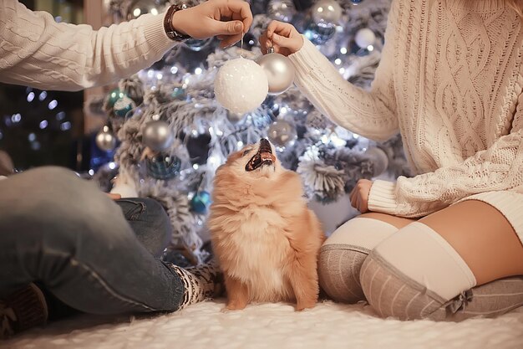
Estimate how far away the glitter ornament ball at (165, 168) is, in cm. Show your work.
Edges: (145, 166), (181, 166)
Physical size ≈ 10.6 cm
Apparent size = 181 - 145 = 36 px
Focal length ≈ 490 px
Distance = focal length · physical size / apparent size = 490 · 10.6 / 36 = 144.3 cm
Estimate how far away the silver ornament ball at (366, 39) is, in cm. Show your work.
Edges: (354, 38), (375, 38)
Physical size ≈ 6.5 cm
Apparent size = 375 - 354 = 21 px
Distance = focal length · physical size / apparent size = 490 · 6.5 / 21 = 151.7 cm
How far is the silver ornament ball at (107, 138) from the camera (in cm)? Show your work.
Edges: (99, 130), (112, 150)
Physical size ≈ 7.5 cm
Apparent size = √((112 - 99)² + (150 - 130)²) = 24 px
Distance = focal length · physical size / apparent size = 490 · 7.5 / 24 = 153.1 cm
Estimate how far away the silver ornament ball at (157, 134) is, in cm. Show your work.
Edges: (158, 120), (158, 152)
Physical size ≈ 9.1 cm
Apparent size = 152 - 120 = 32 px
Distance = focal length · physical size / apparent size = 490 · 9.1 / 32 = 139.3 cm
